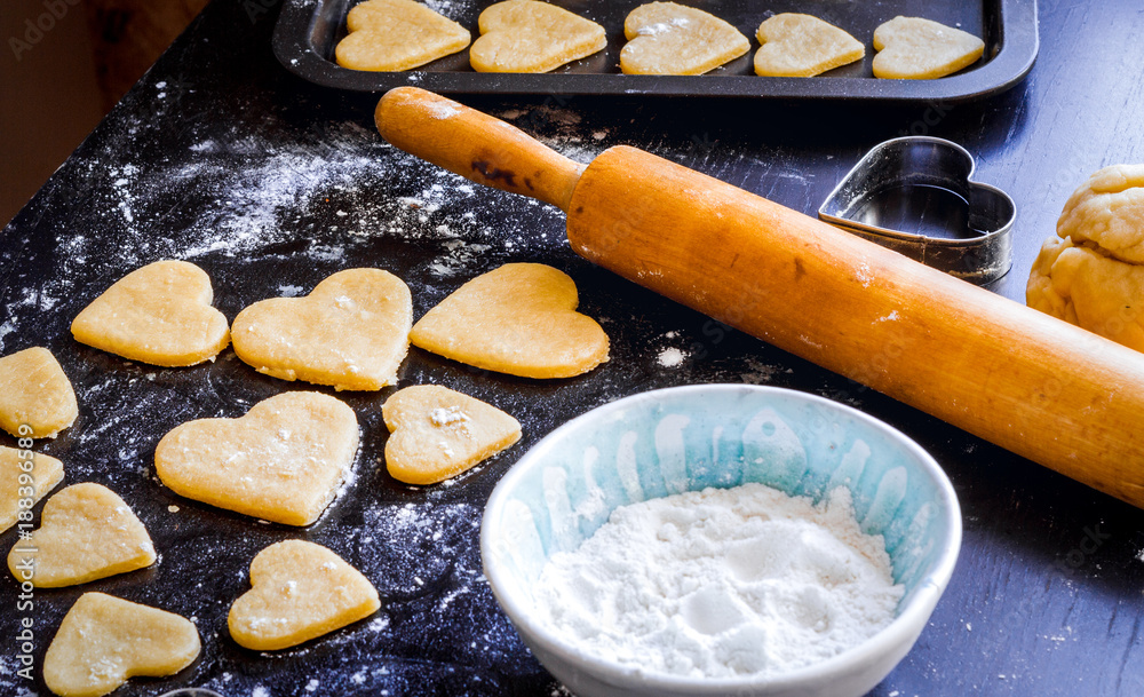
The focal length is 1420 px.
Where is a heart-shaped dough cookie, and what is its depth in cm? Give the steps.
Location: (264, 457)
Edge pixels: (157, 470), (356, 445)
Apparent span = √((356 − 157)² + (470 − 445)²) = 201 px
Real span ≈ 6.4 cm
Distance = focal length × real span ÷ apparent span = 1420 × 6.4 ÷ 201 = 45.2 cm
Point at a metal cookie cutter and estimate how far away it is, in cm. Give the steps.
Location: (926, 207)
Edge pixels: (848, 175), (1010, 242)
Apparent span = √((1010 − 848)² + (242 − 175)²) = 175 px
Real span ≈ 6.5 cm
Distance = focal length × real span ÷ apparent span = 1420 × 6.5 ÷ 175 = 52.7 cm
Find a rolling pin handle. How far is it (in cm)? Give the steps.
Location: (475, 144)
Edge pixels: (379, 105), (573, 188)
Apparent span = √((573 − 379)² + (188 − 105)²) = 211 px
Real span ≈ 7.9 cm
Distance = focal length × real span ÷ apparent span = 1420 × 7.9 ÷ 211 = 53.2 cm
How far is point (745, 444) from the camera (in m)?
0.406
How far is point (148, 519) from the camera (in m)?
0.444
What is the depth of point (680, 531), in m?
0.395
